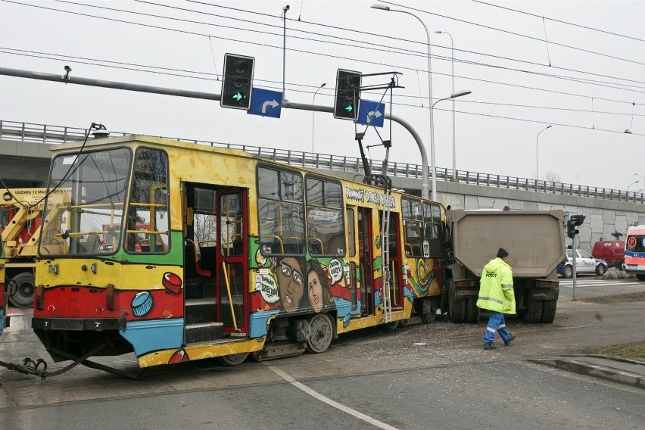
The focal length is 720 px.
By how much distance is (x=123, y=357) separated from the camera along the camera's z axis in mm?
11945

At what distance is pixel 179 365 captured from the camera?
10.9 m

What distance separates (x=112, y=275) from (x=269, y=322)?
2.92 m

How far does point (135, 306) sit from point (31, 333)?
28.3 ft

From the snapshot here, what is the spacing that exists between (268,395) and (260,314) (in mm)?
2143

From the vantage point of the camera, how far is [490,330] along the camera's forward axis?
1238 cm

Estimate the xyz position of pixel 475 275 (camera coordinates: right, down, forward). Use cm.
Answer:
(344, 135, 1609)

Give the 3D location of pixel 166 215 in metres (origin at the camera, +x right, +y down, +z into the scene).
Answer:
(-1.98, 0.00, 9.07)

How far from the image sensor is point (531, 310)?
643 inches

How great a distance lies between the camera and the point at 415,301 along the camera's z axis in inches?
677

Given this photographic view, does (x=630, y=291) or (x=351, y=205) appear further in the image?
(x=630, y=291)

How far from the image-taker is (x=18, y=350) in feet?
42.7

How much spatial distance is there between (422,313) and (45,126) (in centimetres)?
2576

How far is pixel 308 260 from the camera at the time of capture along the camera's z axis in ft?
38.9

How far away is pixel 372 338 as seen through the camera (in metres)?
14.6

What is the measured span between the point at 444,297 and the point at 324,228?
694 centimetres

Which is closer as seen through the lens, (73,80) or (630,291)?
(73,80)

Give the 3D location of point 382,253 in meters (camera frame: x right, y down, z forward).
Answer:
(1.25, 0.81, 14.83)

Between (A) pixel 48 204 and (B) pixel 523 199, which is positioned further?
(B) pixel 523 199

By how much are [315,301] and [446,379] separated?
3.07 meters

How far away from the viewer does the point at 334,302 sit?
1262 cm

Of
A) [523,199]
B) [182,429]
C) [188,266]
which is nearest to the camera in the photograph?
[182,429]

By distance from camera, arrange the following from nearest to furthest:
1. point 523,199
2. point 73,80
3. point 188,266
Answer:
point 188,266
point 73,80
point 523,199
